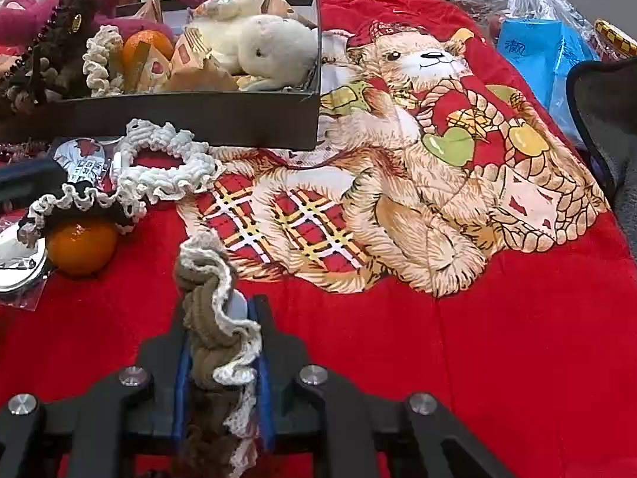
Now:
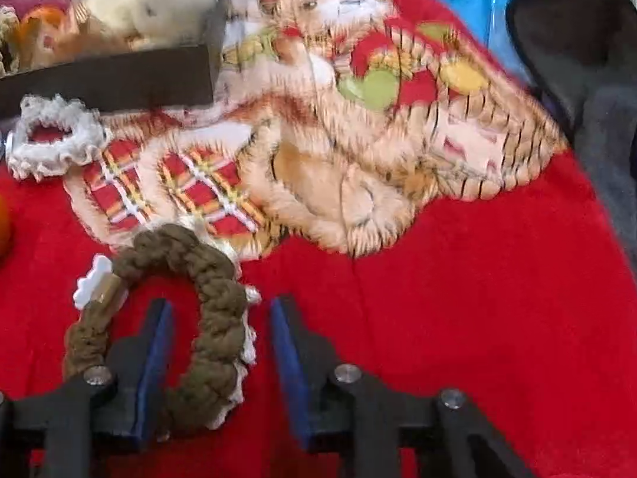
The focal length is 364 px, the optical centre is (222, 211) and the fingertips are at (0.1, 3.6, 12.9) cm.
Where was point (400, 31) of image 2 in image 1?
[475, 90]
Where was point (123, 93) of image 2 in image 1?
[230, 128]
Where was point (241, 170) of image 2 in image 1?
[345, 213]
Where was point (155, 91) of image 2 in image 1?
[262, 130]
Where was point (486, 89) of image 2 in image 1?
[547, 152]
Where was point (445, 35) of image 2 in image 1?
[512, 96]
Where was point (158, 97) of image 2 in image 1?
[265, 136]
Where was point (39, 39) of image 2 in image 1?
[147, 64]
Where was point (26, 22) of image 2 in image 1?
[134, 45]
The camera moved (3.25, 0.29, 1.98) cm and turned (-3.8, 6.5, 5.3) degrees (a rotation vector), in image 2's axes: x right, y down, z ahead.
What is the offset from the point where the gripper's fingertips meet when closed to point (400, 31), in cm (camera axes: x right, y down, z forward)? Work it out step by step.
In image 1: (475, 90)
Lens distortion: noticeable, but triangulation still works here
With the camera's turn undone = (475, 90) rotated by (3.8, -6.5, -5.3) degrees = (411, 51)
Parallax in y = 51 − 31 = 20 px
Pixels from centre = 51 − 211 = -160 px
Depth = (focal length × move down − pixels from centre × move ahead) ÷ parallax = (364 × 0.29 − (-160) × 1.98) ÷ 20 = (105.56 − (-316.8)) ÷ 20 = 422.36 ÷ 20 = 21.1 cm
Right of the camera ≈ 12.5 cm
Down from the camera ≈ -12.7 cm
From the fingertips = (right, down, depth) − fingertips = (12.5, -12.7, 21.1) − (0.1, 3.6, 12.9) = (12.4, -16.3, 8.2) cm
Would closing now pinch that exact spot? no
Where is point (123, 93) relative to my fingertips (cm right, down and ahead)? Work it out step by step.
In image 1: (230, 128)
Lens distortion: too large to triangulate
Depth ≈ 19.0 cm
Right of the camera ≈ -5.5 cm
Down from the camera ≈ -6.6 cm
From the fingertips = (right, down, depth) − fingertips = (-5.5, -6.6, 19.0) − (0.1, 3.6, 12.9) = (-5.6, -10.2, 6.1) cm
Would closing now pinch that exact spot? no
